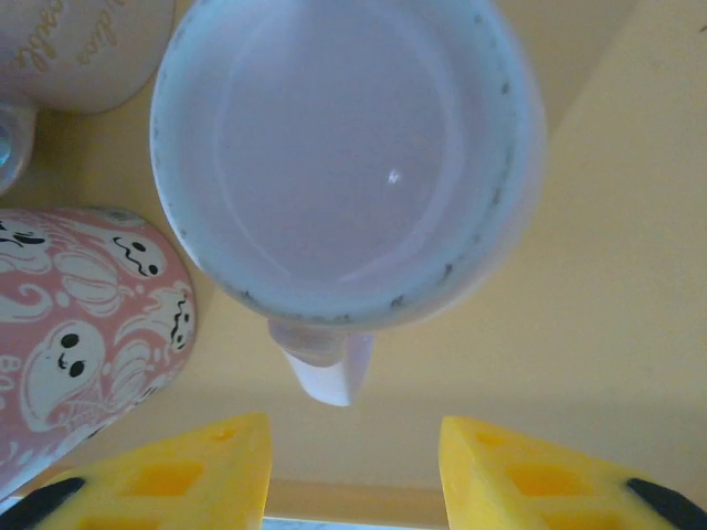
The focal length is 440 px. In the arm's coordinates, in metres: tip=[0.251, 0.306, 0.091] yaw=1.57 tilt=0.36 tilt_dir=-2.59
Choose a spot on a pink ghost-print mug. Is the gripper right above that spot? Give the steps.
Pink ghost-print mug: pixel (77, 321)
Spot straight below the gripper: (395, 338)
Gap right in the image ~ -0.083 m
Gap up in the image ~ 0.018 m
Image right, in the arm's axes = (cos(yaw), sin(yaw)) = (cos(1.57), sin(1.57)) = (0.001, 1.000)
Image up, in the arm's axes = (-sin(yaw), cos(yaw)) = (-1.000, 0.001)
Move = gap right * image right + gap up * image up = -0.083 * (0.001, 1.000) + 0.018 * (-1.000, 0.001) = (-0.018, -0.083) m
Target = tip + move = (0.251, 0.306) + (-0.018, -0.083) = (0.233, 0.223) m
Distance to move = sqrt((-0.018)**2 + (-0.083)**2) = 0.085 m
Lined up (within 0.02 m)? 0.085 >= 0.02, so no
